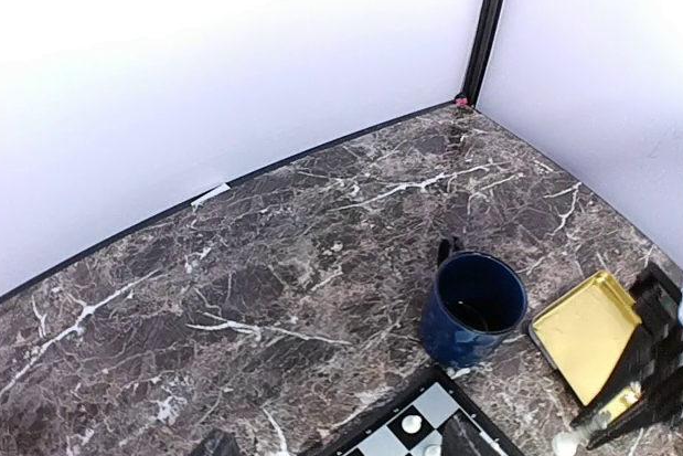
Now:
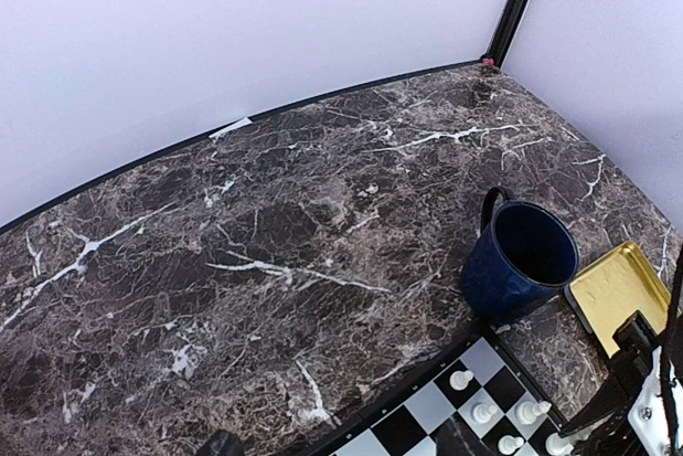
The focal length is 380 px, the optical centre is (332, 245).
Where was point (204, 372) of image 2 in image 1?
[184, 420]
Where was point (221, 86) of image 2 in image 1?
[197, 157]
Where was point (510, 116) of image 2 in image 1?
[480, 157]
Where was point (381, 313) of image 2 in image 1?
[341, 364]
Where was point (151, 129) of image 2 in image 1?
[137, 201]
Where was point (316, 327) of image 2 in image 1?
[281, 379]
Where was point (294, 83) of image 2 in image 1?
[266, 147]
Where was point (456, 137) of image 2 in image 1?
[422, 186]
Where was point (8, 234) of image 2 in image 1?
[16, 298]
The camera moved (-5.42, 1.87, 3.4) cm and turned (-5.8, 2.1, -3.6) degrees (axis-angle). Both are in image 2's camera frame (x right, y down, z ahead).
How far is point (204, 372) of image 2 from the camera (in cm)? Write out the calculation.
Match in image 1: (184, 420)
Lens distortion: too large to triangulate
Depth by eye ≈ 28.3 cm
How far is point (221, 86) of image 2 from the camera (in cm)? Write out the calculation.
Match in image 1: (197, 157)
Lens distortion: too large to triangulate
Depth by eye ≈ 43.3 cm
